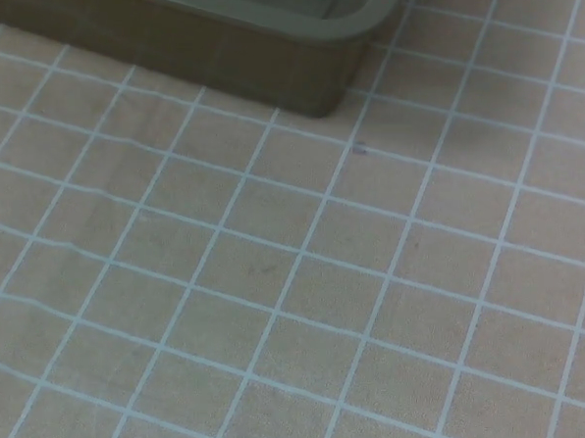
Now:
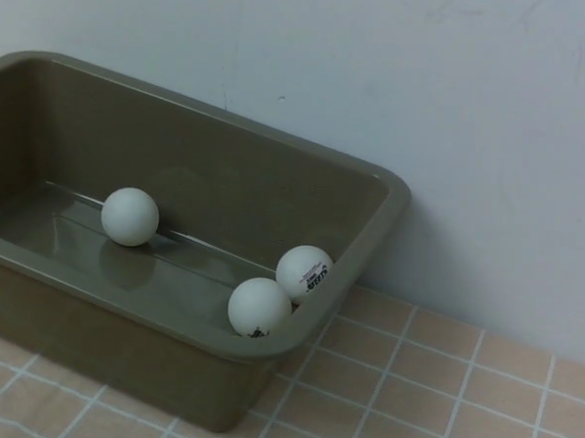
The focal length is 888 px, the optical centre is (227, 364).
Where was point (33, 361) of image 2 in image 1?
[132, 73]
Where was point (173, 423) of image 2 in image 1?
[274, 115]
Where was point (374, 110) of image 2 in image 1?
out of view
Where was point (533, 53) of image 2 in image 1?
out of view
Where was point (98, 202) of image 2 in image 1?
out of view
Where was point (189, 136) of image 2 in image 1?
out of view
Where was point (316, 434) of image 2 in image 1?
[417, 102]
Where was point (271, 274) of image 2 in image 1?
out of view
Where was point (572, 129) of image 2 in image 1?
out of view
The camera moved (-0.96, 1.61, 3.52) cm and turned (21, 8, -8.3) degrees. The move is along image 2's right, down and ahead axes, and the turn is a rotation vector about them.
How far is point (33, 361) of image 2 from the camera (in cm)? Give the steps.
Same point in image 1: (132, 73)
Lens distortion: small
Without the rotation = (132, 73) rotated by (-21, -8, 8.3) degrees = (30, 386)
Shift in y = 386 - 361 = 25 px
Pixels from centre = 386 - 364 = 22 px
Depth = (focal length * move down - pixels from centre * move ahead) / shift = (888 * 1.61 - 22 * 3.52) / 25 = (1429.68 - 77.44) / 25 = 1352.24 / 25 = 54.1 cm
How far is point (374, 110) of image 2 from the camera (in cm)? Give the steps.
Same point in image 1: out of view, so can't triangulate
Depth by eye ~ 56.9 cm
